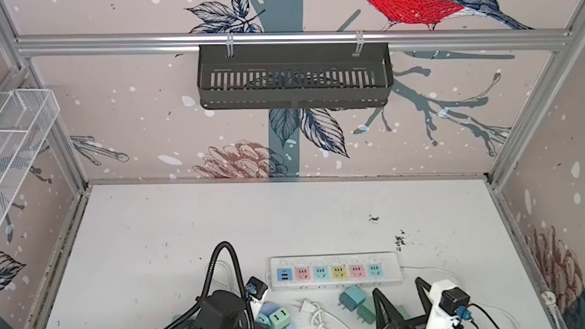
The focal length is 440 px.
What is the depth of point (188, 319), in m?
0.683
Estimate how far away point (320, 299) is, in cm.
98.8
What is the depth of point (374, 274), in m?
1.003
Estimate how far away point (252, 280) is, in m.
0.778
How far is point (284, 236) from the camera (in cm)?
111.0
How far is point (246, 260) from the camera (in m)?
1.058
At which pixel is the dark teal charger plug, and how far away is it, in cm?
(352, 298), 96.4 cm
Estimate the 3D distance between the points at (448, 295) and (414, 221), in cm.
55.0
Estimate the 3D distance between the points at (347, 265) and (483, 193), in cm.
48.6
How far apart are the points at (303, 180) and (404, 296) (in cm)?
46.2
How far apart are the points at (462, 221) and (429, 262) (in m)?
0.173
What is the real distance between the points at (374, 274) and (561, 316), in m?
0.447
